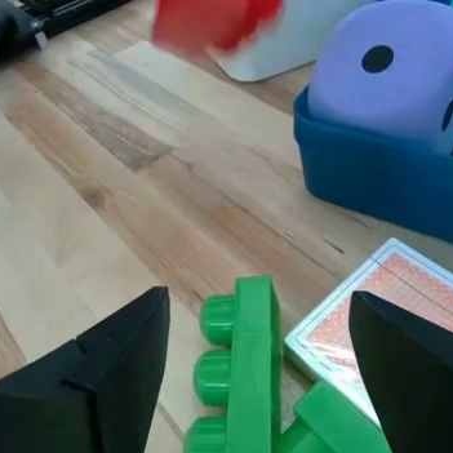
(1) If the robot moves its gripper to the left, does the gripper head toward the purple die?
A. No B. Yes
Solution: A. No
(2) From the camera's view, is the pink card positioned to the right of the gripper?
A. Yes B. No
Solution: A. Yes
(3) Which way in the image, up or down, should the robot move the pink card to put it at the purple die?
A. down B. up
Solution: B. up
